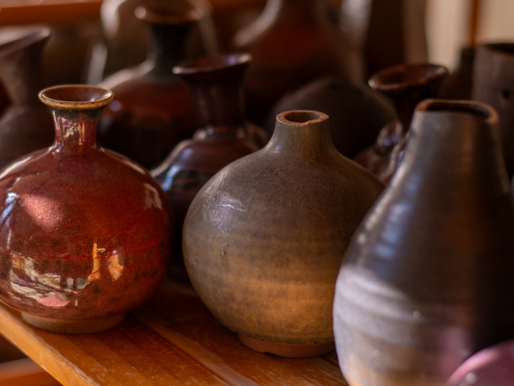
How far into the scene is the ceramic vase located at (72, 225), counting from the camera?
Options: 131.4 centimeters | 75.3 centimeters | 43.1 centimeters | 24.7 centimeters
75.3 centimeters
Tell me the actual length of the grey stoneware vase located at (278, 236).
Options: 13.4 centimeters | 6.7 centimeters | 26.7 centimeters | 53.0 centimeters
13.4 centimeters
From the camera, how far is the grey stoneware vase located at (278, 236)?
Options: 71.4 centimeters | 128.2 centimeters
71.4 centimeters
Estimate the real-world distance between the grey stoneware vase located at (278, 236) and the ceramic vase located at (72, 225).
Options: 25.1 centimeters | 6.0 centimeters | 12.2 centimeters
12.2 centimeters
